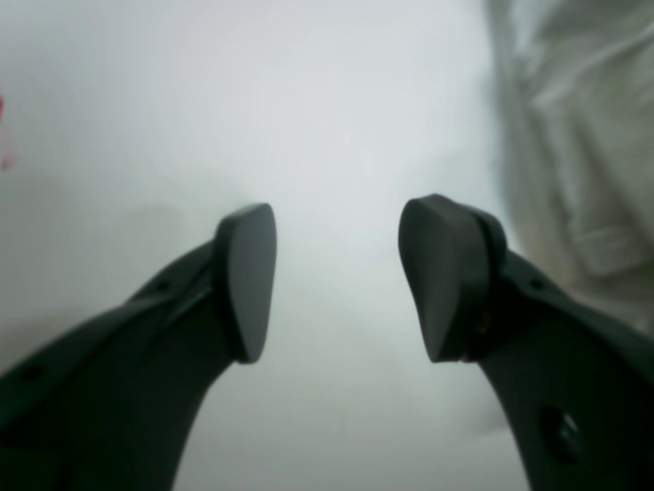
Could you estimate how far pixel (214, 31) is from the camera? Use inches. 10 inches
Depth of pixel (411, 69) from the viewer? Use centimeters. 23 centimeters
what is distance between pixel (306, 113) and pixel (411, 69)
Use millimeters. 71 millimeters
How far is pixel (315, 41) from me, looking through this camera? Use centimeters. 24 centimeters
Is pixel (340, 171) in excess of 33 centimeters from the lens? No
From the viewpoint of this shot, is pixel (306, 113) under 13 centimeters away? No
